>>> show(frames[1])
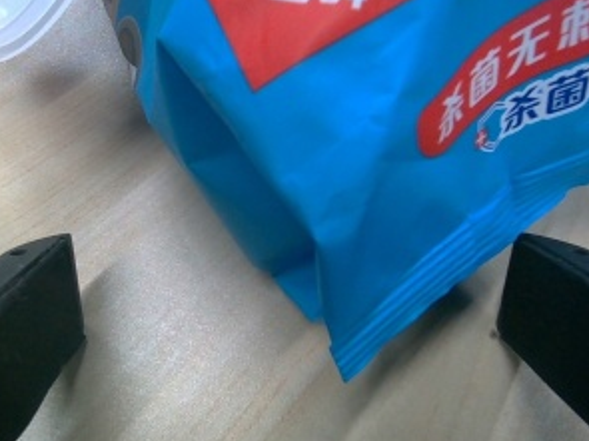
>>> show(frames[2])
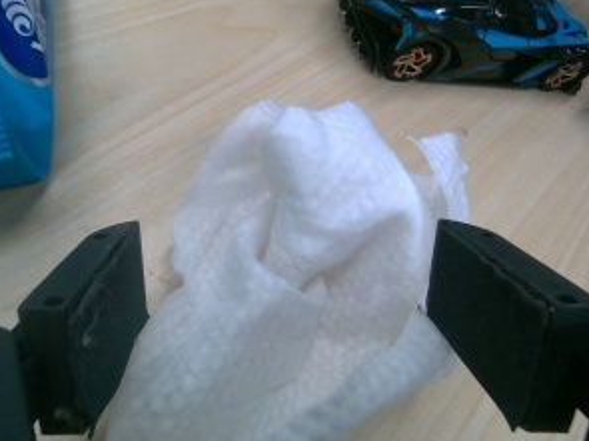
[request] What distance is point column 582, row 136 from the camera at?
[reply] 9.0in
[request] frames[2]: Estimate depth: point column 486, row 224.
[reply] 7.0in
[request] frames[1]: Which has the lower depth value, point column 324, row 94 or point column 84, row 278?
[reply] point column 324, row 94
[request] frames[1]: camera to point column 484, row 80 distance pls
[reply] 3.1in
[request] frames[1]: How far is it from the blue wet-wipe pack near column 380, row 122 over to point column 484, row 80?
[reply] 1.0in
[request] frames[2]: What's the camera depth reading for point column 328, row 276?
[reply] 3.9in
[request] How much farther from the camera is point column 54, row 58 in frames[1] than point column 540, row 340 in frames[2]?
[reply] 3.0in
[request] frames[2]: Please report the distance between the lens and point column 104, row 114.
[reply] 5.5in
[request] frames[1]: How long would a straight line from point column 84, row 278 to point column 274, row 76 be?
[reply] 3.3in
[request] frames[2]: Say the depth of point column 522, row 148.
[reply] 8.2in
